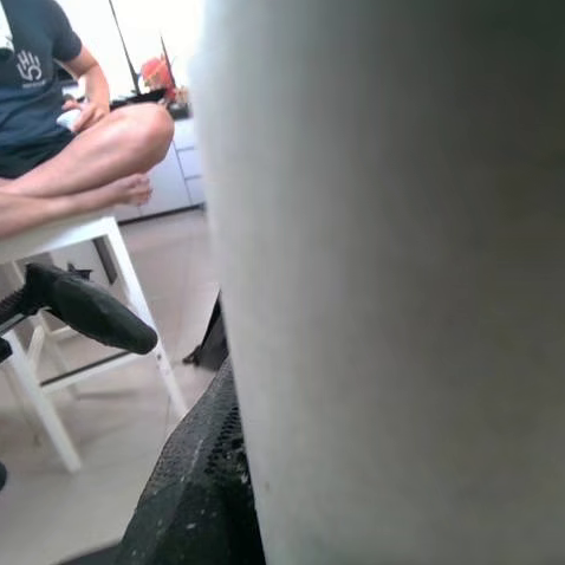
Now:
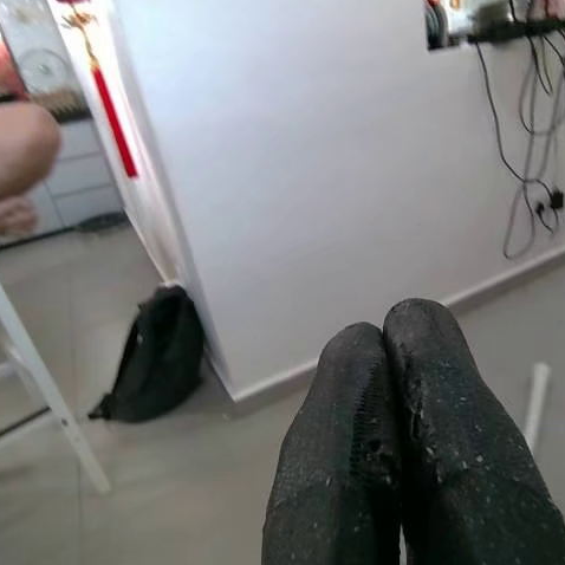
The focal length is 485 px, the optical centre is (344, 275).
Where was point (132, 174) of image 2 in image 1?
hidden
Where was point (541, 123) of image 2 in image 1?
out of view
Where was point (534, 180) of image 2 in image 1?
out of view
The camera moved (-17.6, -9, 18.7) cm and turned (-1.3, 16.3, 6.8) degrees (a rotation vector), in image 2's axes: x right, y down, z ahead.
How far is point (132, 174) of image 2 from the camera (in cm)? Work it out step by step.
Match in image 1: hidden, so can't triangulate
Depth ≈ 129.1 cm
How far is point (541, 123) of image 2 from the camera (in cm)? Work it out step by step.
Match in image 1: out of view, so can't triangulate
Depth ≈ 140.4 cm
